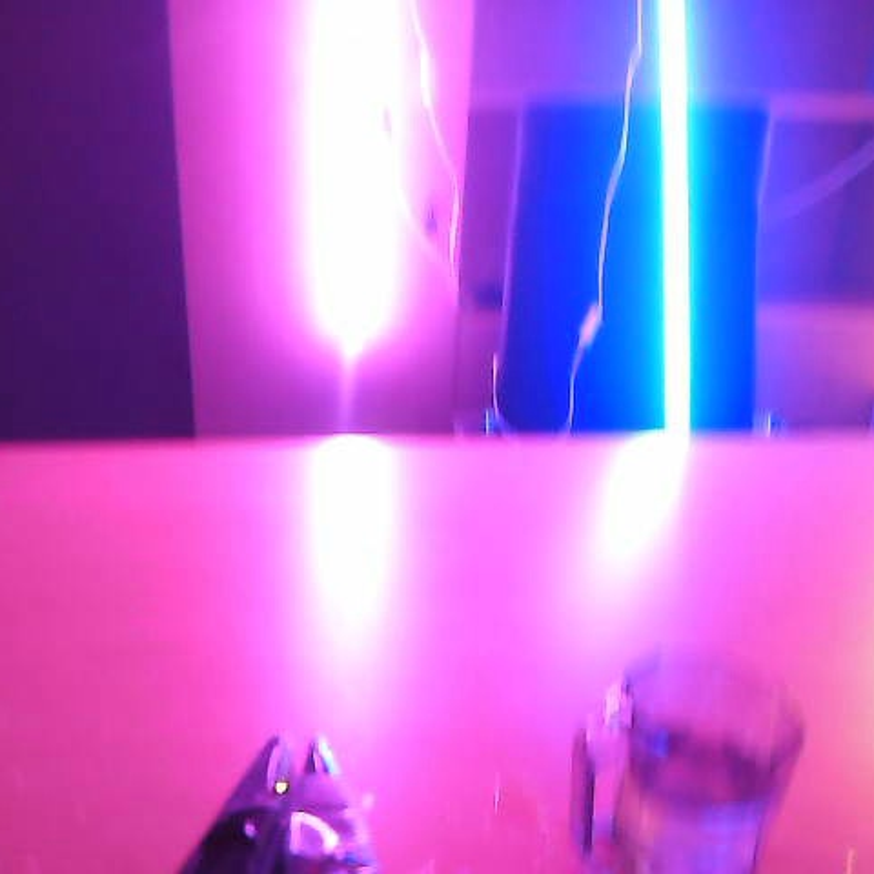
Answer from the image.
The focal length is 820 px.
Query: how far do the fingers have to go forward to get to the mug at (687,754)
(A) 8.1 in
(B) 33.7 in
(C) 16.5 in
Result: (A) 8.1 in
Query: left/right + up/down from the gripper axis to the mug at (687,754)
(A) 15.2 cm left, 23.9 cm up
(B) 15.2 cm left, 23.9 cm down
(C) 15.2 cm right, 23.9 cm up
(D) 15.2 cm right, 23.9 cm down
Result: (D) 15.2 cm right, 23.9 cm down
